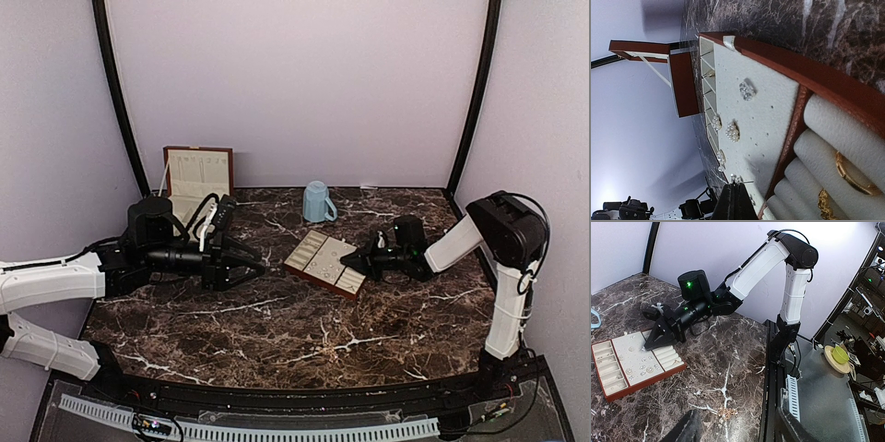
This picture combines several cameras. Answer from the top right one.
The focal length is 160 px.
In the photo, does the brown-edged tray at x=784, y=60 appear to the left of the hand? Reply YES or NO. NO
